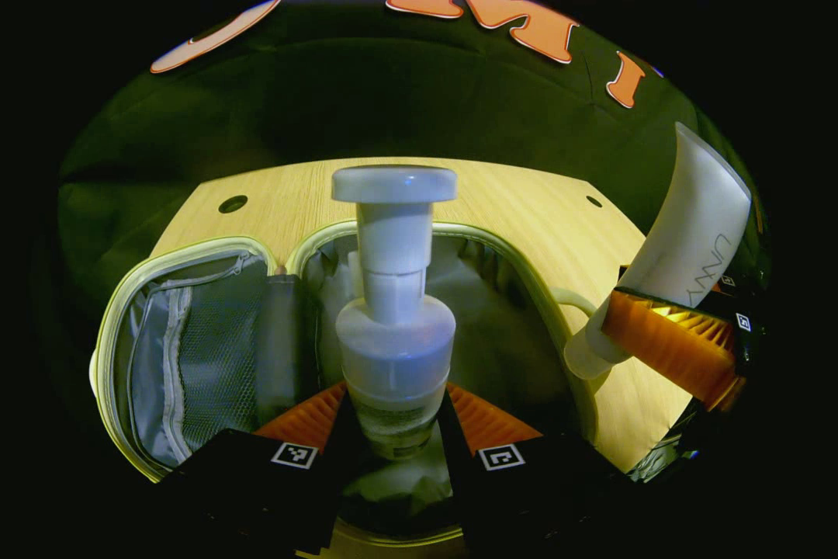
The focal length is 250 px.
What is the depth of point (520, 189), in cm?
46.9
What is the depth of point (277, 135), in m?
0.347
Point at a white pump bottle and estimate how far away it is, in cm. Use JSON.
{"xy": [393, 323], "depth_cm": 8.9}
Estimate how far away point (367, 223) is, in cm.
7.2
